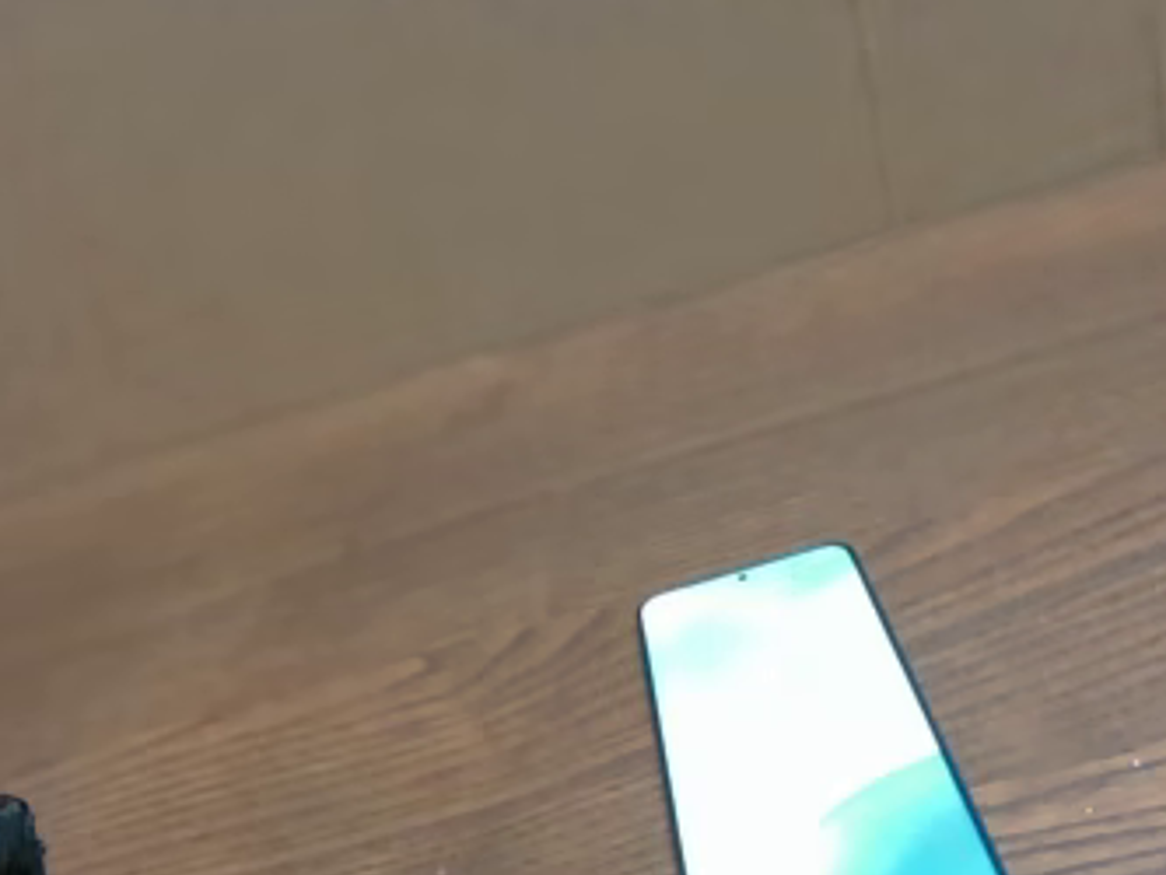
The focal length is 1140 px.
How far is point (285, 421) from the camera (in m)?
0.626
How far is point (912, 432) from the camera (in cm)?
44.3
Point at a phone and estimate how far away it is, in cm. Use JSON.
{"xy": [821, 778], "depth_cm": 30.0}
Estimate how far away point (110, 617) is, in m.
0.500
